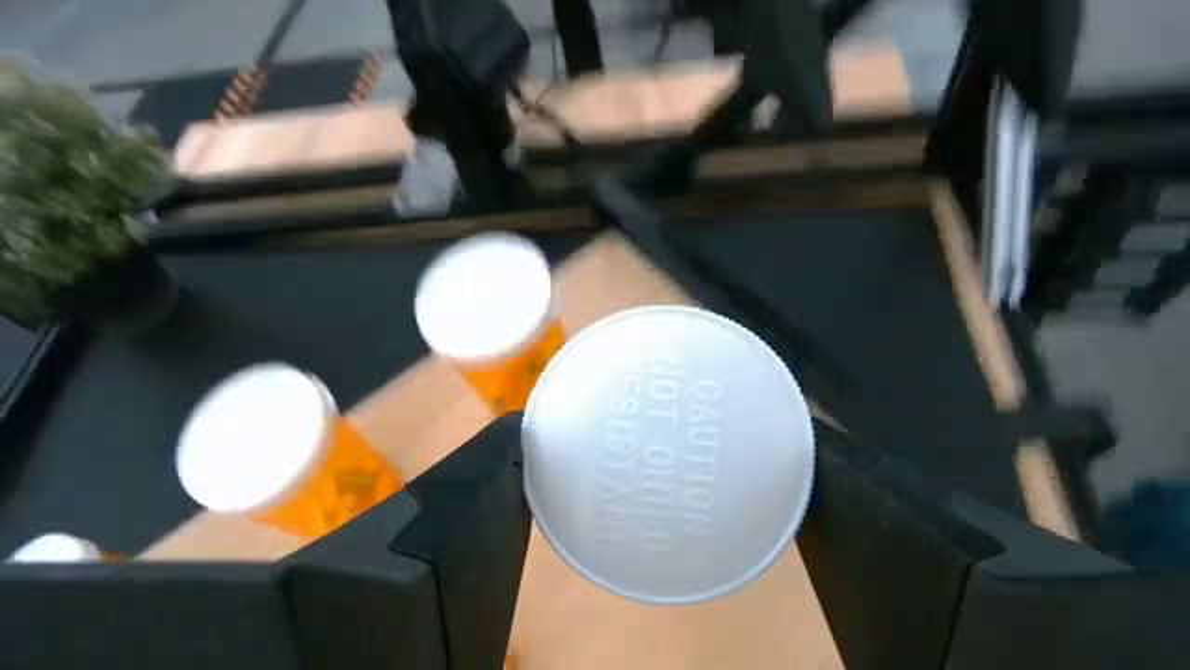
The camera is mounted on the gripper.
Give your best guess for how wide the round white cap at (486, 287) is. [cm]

Approximately 4.4 cm.

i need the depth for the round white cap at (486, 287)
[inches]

I'd estimate 7.6 in.

